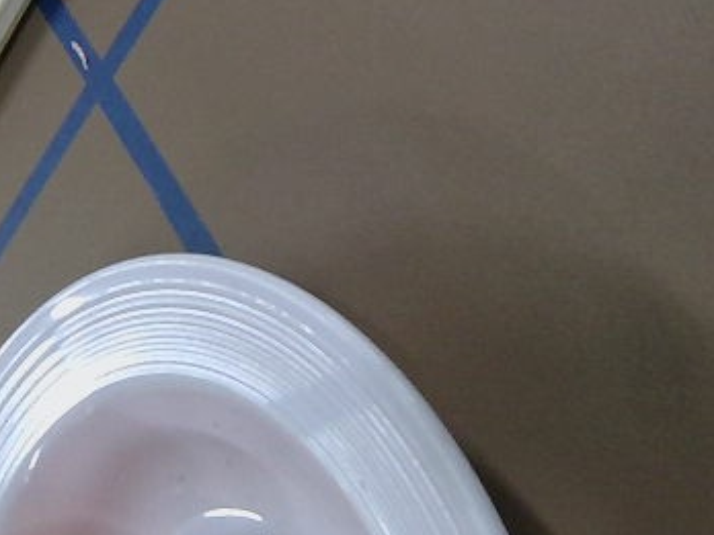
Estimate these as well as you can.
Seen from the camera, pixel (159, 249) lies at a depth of 283 mm.
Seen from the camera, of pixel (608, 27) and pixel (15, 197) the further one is pixel (15, 197).
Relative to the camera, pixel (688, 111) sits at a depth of 186 mm.
